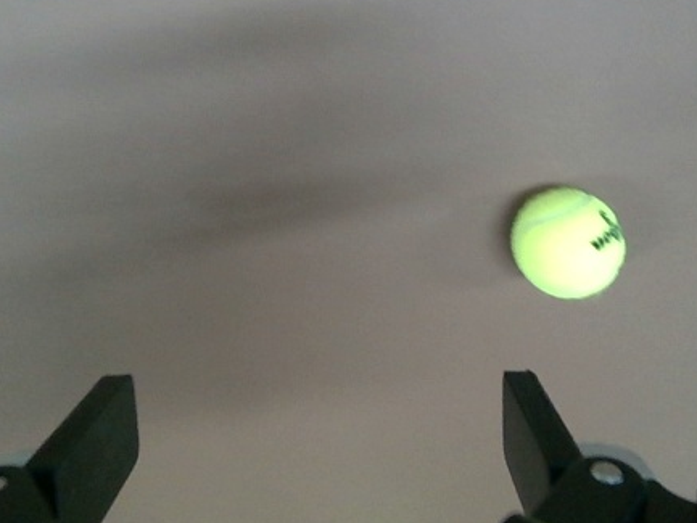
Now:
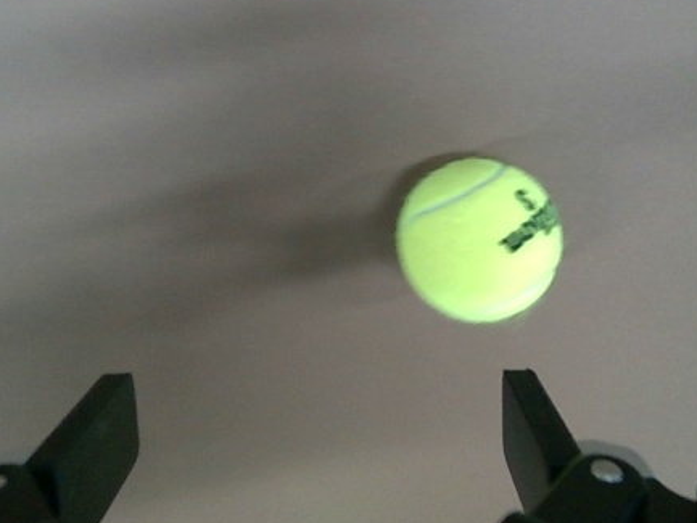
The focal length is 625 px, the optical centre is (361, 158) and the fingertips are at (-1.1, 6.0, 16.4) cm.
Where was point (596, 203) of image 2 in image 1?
[651, 211]
